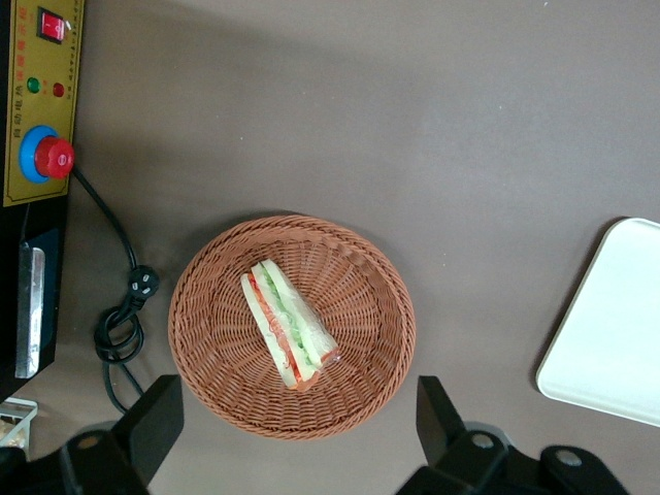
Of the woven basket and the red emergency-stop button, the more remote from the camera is the woven basket.
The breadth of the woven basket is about 11.5 inches.
